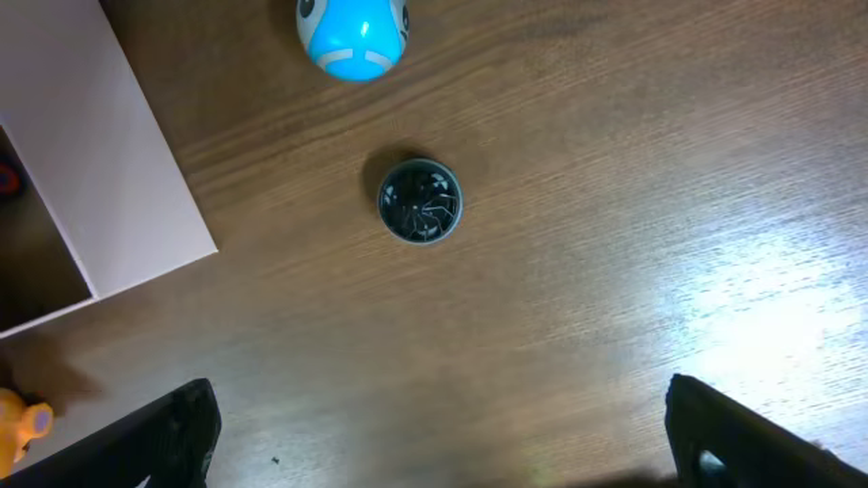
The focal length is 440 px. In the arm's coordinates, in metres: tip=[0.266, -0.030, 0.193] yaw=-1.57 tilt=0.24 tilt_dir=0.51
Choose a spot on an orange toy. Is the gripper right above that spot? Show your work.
Orange toy: at (25, 420)
Spot straight below the gripper: (468, 229)
Offset right in the picture ≈ -0.362 m
Offset up in the picture ≈ -0.170 m
Picture right, in the arm's axes = (cos(yaw), sin(yaw)) = (cos(-1.57), sin(-1.57)) = (0.001, -1.000)
Picture up, in the arm's axes = (-sin(yaw), cos(yaw)) = (1.000, 0.001)
Move = offset right × picture right + offset up × picture up = -0.362 × (0.001, -1.000) + (-0.170) × (1.000, 0.001) = (-0.170, 0.362) m
Goal = tip + move = (0.266, -0.030) + (-0.170, 0.362) = (0.096, 0.332) m
Length of the move = √((-0.170)² + 0.362²) = 0.400 m
Lined up (within 0.02 m)? 0.400 ≥ 0.02, so no
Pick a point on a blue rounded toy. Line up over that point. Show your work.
Blue rounded toy: at (354, 31)
Spot straight below the gripper: (468, 229)
Offset right in the picture ≈ -0.057 m
Offset up in the picture ≈ 0.109 m
Picture right, in the arm's axes = (cos(yaw), sin(yaw)) = (cos(-1.57), sin(-1.57)) = (0.001, -1.000)
Picture up, in the arm's axes = (-sin(yaw), cos(yaw)) = (1.000, 0.001)
Move = offset right × picture right + offset up × picture up = -0.057 × (0.001, -1.000) + 0.109 × (1.000, 0.001) = (0.109, 0.057) m
Goal = tip + move = (0.266, -0.030) + (0.109, 0.057) = (0.375, 0.027) m
Length of the move = √(0.109² + 0.057²) = 0.123 m
Lined up before the move (within 0.02 m)? 0.123 ≥ 0.02, so no
